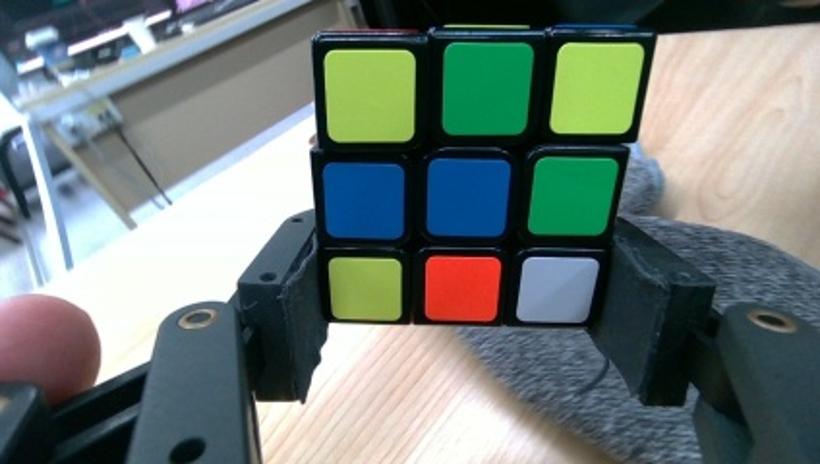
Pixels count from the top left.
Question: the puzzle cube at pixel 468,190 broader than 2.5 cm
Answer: Yes.

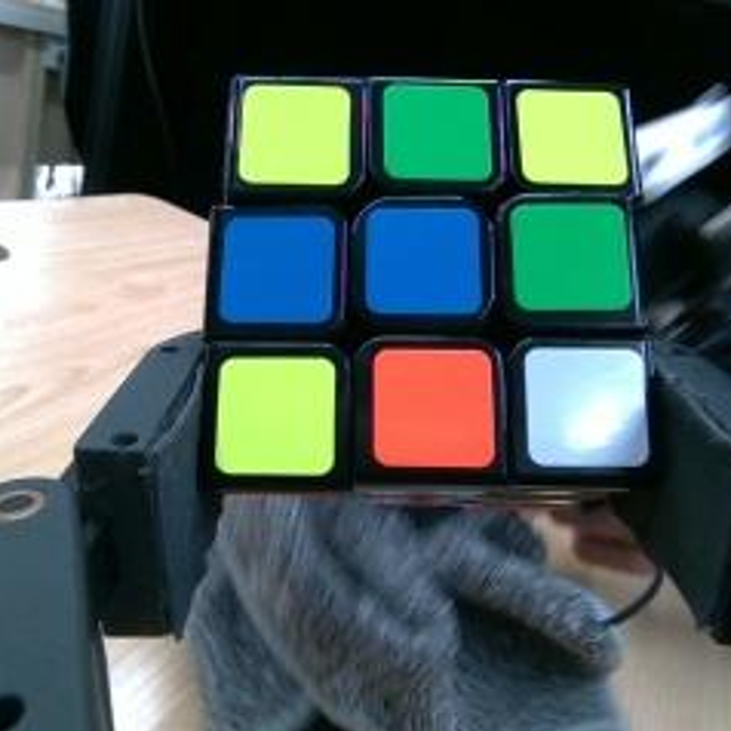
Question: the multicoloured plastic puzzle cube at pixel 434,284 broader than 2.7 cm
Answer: Yes.

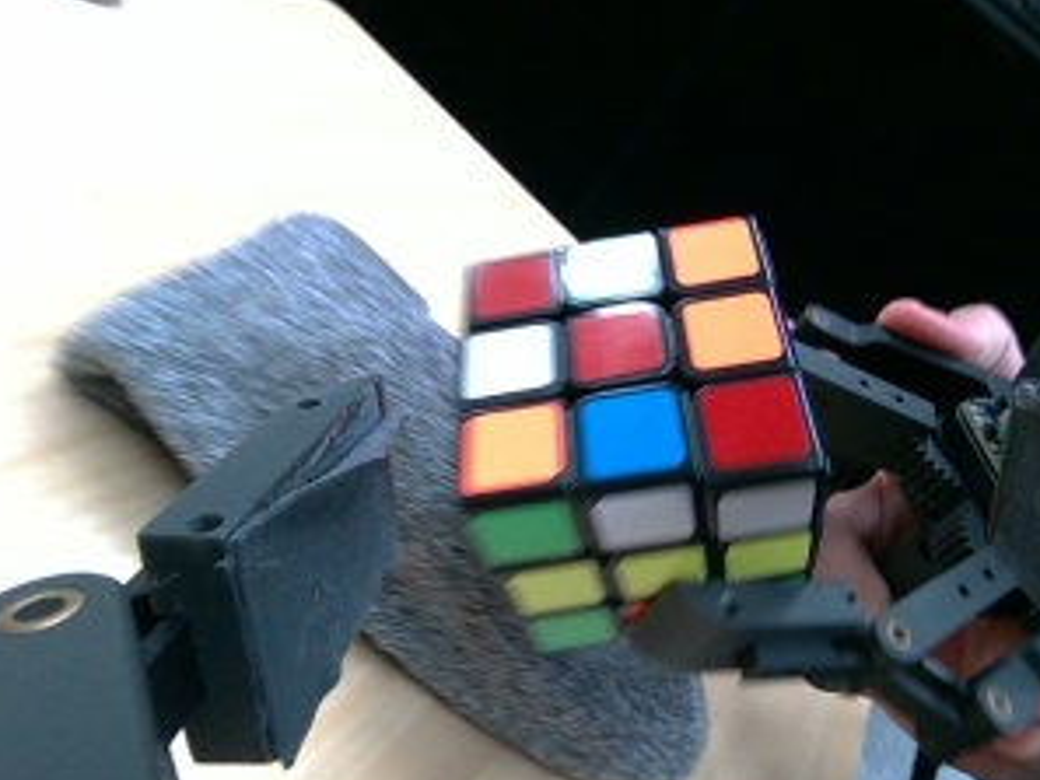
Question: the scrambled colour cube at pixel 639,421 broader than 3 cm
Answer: Yes.

